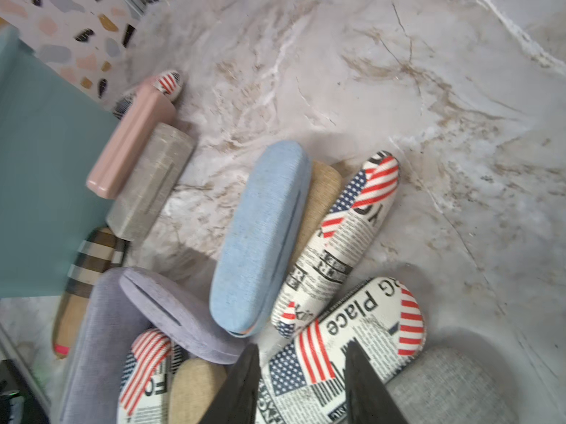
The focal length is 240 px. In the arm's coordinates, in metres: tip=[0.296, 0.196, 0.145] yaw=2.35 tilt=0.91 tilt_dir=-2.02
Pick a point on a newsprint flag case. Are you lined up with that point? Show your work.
Newsprint flag case: pixel (358, 320)
Spot straight below the gripper: (364, 337)
Offset right in the picture: about 0.003 m
Offset up in the picture: about 0.012 m
Picture right, in the arm's axes = (cos(yaw), sin(yaw)) = (cos(2.35), sin(2.35)) = (-0.703, 0.711)
Picture up, in the arm's axes = (-sin(yaw), cos(yaw)) = (-0.711, -0.703)
Move = offset right * picture right + offset up * picture up = 0.003 * (-0.703, 0.711) + 0.012 * (-0.711, -0.703) = (-0.011, -0.006) m
Goal = tip + move = (0.296, 0.196) + (-0.011, -0.006) = (0.285, 0.190) m
Distance to move = sqrt((-0.011)^2 + (-0.006)^2) = 0.013 m
Lined up (within 0.02 m)? 0.013 < 0.02, so yes
